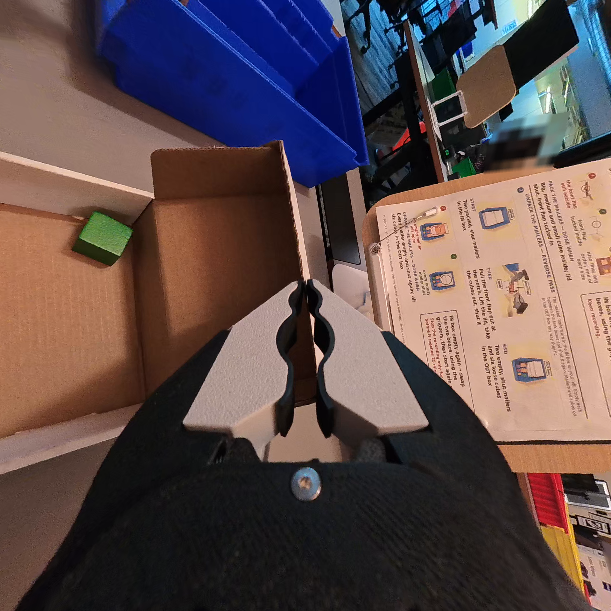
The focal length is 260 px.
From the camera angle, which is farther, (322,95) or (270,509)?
(322,95)

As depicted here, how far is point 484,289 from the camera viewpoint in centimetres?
29.6

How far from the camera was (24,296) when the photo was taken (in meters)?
0.164

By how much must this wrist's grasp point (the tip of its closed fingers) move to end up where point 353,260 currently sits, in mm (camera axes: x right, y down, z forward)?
(90, -70, 333)

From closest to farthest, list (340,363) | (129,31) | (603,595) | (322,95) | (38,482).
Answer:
(340,363) < (38,482) < (129,31) < (322,95) < (603,595)

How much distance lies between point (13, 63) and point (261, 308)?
0.265 meters

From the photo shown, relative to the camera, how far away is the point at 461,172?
5.496 ft

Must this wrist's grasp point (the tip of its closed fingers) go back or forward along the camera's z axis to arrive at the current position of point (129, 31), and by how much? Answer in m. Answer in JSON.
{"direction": "forward", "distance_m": 0.033}

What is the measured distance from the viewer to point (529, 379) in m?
0.278

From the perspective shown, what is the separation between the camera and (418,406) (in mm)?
68

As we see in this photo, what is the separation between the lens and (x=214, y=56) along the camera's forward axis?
20.6 centimetres

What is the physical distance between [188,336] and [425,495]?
6.44 inches

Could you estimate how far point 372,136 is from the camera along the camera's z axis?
2.397 metres

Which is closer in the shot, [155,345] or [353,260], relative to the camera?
[155,345]

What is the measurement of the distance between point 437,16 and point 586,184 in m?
5.768

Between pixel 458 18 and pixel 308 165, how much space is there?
15.313ft

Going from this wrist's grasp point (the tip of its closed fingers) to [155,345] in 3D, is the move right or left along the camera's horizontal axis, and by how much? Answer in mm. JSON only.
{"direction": "left", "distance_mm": 109}

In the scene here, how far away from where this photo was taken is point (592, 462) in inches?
10.16

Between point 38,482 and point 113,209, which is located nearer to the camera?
point 38,482

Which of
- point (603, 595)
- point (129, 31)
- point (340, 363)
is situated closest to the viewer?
point (340, 363)

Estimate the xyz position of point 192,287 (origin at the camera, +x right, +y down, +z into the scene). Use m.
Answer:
(-0.079, -0.013, 0.179)

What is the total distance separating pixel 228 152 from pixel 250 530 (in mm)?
176

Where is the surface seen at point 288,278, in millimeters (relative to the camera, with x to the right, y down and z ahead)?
(-12, -19, 183)

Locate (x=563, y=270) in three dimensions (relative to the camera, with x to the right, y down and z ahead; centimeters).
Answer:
(28.2, -3.8, 28.0)

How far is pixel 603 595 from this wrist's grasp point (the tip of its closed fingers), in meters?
2.538

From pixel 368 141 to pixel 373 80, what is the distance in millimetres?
1404

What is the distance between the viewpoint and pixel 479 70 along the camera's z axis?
4.615ft
